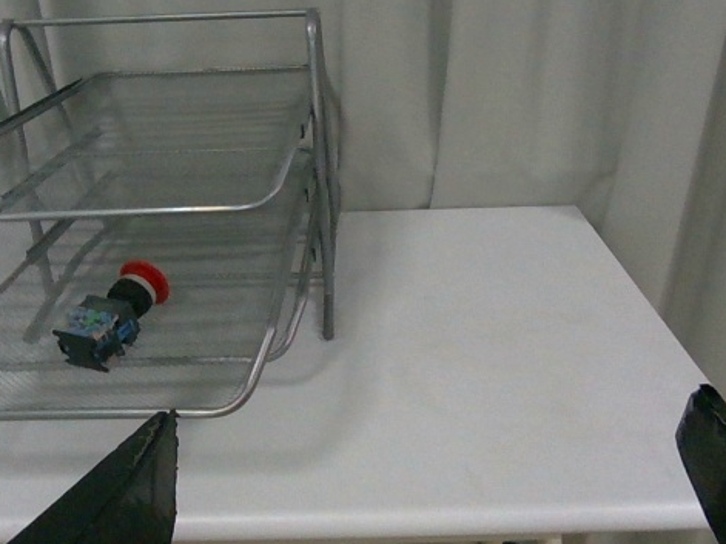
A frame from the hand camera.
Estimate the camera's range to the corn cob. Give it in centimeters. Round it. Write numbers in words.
Not found
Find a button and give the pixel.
<110, 318>
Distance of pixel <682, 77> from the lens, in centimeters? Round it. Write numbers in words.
Sixty-three centimetres
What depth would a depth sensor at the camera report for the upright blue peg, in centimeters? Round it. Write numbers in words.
No upright blue peg visible
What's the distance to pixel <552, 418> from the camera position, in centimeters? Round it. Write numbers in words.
Forty-seven centimetres
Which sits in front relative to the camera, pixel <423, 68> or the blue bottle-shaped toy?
Not in frame
